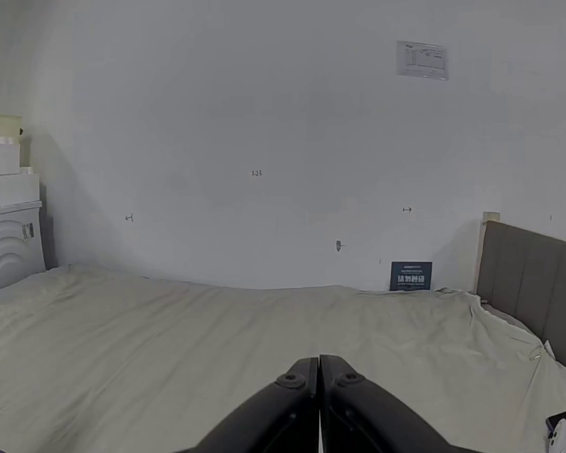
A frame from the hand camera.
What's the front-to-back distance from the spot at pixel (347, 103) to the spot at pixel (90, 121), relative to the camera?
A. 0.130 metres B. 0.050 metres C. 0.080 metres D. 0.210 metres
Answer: D.
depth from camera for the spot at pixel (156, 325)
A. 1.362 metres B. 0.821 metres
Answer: B.
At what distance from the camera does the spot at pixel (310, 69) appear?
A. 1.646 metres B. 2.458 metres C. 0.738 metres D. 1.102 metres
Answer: D.
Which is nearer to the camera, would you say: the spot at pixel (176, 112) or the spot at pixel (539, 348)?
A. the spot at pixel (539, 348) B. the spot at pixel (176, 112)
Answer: A.
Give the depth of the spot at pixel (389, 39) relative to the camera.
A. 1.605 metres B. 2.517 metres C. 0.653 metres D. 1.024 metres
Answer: D.
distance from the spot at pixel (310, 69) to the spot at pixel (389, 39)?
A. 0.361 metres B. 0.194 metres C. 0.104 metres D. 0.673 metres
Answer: A.
